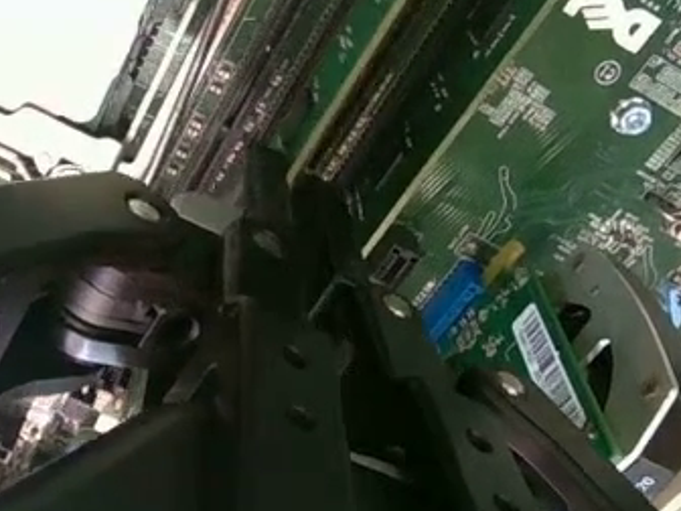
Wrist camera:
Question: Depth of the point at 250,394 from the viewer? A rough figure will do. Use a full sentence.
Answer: The camera sees the point at 250,394 at a depth of 3 in.

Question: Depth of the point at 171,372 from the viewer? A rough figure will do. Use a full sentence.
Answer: The camera sees the point at 171,372 at a depth of 4 in.

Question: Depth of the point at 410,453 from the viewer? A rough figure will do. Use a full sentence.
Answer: The camera sees the point at 410,453 at a depth of 4 in.

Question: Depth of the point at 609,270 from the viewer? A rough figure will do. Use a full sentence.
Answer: The camera sees the point at 609,270 at a depth of 6 in.

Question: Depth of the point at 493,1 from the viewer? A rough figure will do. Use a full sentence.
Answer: The camera sees the point at 493,1 at a depth of 6 in.

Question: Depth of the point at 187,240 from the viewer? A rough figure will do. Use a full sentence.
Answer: The camera sees the point at 187,240 at a depth of 5 in.

